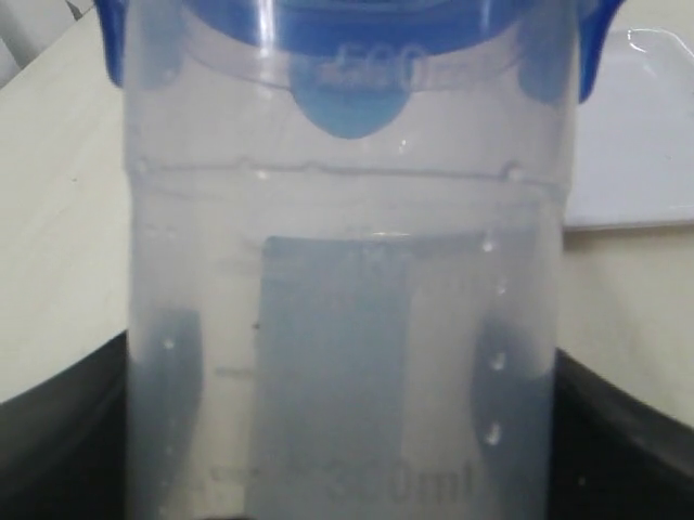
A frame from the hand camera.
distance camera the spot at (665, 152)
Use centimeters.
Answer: About 24.7 cm.
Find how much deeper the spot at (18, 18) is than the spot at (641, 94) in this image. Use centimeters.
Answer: About 30.4 cm.
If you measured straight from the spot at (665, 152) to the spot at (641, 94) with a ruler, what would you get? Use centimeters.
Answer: About 5.3 cm.
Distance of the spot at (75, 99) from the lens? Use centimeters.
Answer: About 43.4 cm.
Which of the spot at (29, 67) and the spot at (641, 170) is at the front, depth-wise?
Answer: The spot at (641, 170).
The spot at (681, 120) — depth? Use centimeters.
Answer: About 26.1 cm.
